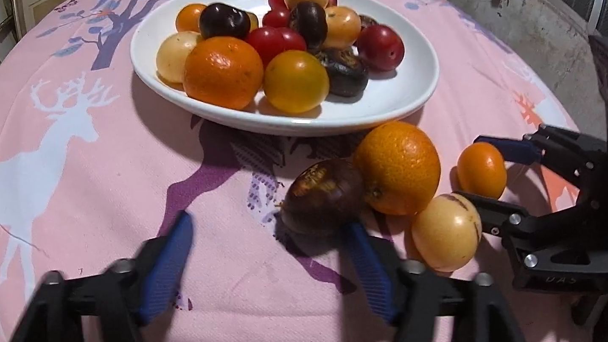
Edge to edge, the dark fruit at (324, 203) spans 0.040m.
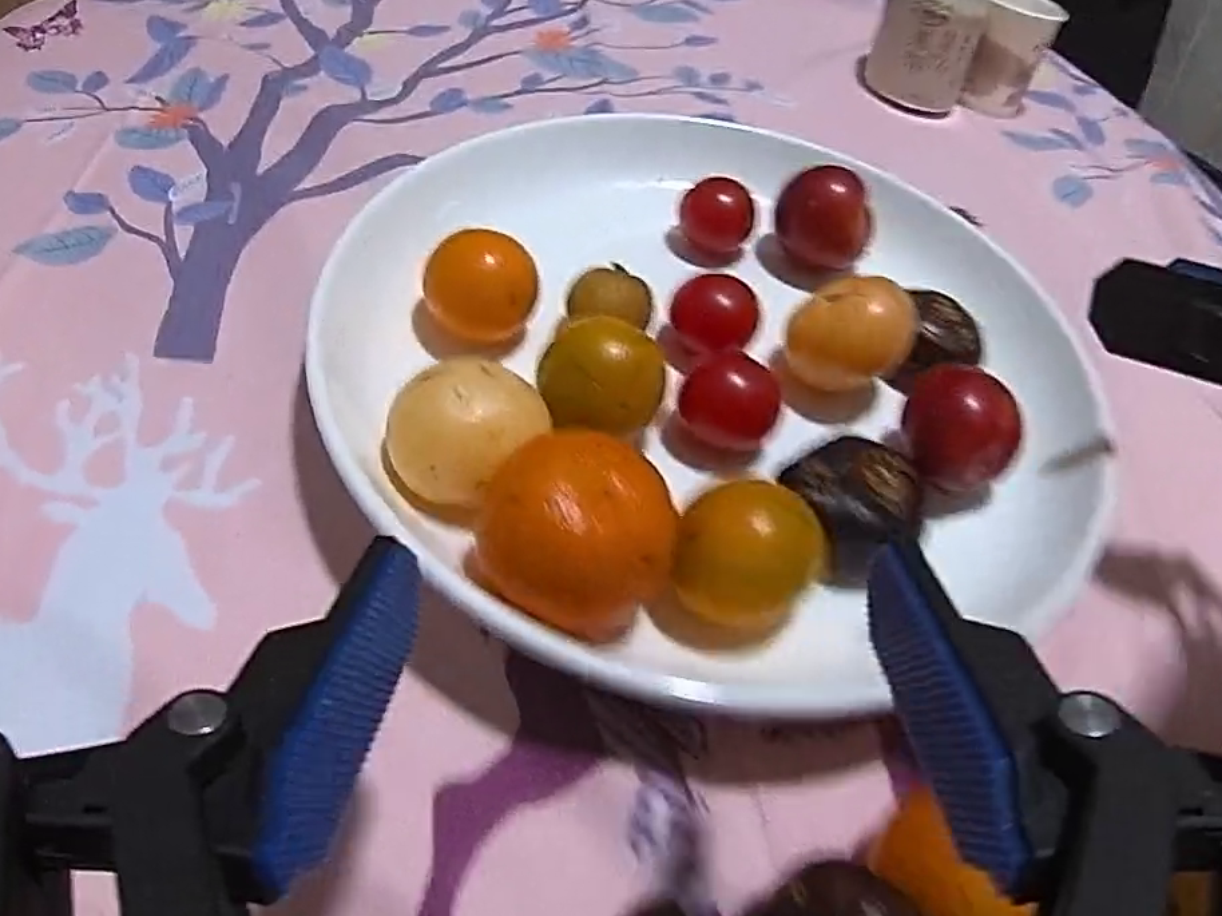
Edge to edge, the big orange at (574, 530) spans 0.045m.
